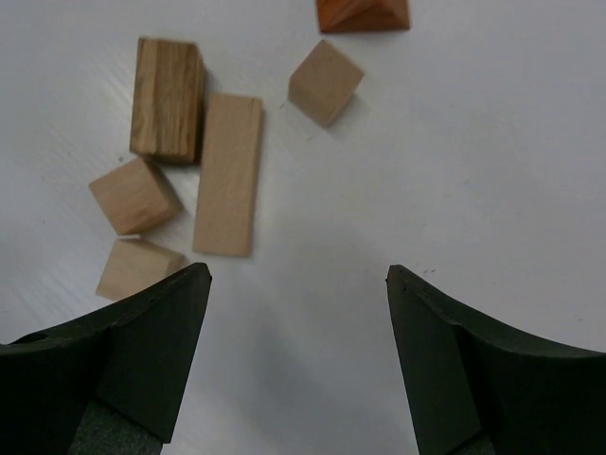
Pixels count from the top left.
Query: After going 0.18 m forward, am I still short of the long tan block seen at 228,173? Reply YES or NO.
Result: NO
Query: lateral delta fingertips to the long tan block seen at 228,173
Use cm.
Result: 4.1 cm to the left
